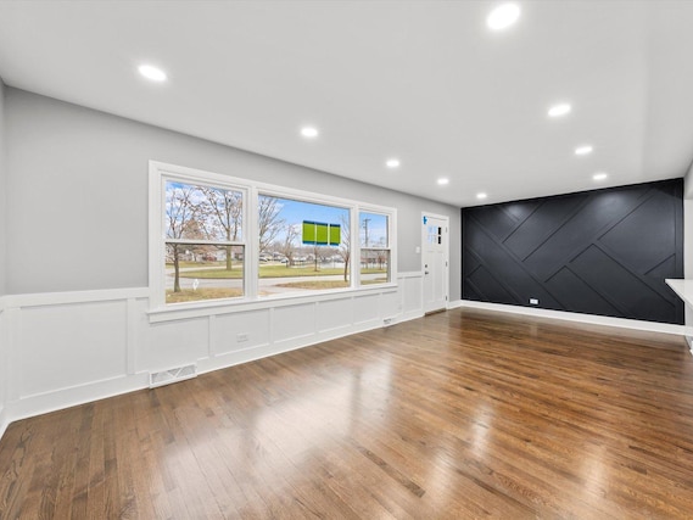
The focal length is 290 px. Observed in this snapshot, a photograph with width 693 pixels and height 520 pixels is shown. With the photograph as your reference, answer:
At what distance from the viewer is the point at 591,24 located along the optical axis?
152 cm

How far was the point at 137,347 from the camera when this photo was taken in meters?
2.89

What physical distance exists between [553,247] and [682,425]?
4.40 metres

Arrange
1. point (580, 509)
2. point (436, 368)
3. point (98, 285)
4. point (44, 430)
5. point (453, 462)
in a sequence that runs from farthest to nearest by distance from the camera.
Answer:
point (436, 368) → point (98, 285) → point (44, 430) → point (453, 462) → point (580, 509)

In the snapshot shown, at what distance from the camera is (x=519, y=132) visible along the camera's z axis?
9.50 feet

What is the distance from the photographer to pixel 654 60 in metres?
1.75

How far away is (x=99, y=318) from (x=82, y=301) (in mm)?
197

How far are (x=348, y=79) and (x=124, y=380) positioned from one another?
3.28m

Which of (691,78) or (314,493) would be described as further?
(691,78)

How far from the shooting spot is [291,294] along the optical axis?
13.3ft

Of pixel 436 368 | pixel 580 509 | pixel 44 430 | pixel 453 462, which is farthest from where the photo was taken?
pixel 436 368

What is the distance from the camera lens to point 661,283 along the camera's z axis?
457 centimetres

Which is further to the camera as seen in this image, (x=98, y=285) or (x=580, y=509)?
(x=98, y=285)

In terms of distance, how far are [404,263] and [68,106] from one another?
4.96 meters

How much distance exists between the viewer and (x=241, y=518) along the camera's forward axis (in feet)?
4.79

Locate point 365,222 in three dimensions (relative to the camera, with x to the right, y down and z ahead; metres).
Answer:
(0.37, -0.68, 5.19)

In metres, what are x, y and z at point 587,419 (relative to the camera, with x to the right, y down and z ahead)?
(1.91, 1.26, 2.18)

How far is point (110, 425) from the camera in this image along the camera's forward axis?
7.56 feet

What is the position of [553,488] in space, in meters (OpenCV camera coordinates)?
(1.14, 1.26, 1.53)

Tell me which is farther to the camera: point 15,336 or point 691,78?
point 15,336

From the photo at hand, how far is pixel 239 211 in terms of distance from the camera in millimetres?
3634

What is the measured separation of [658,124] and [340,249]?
3962 millimetres

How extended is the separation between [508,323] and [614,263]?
2168 mm
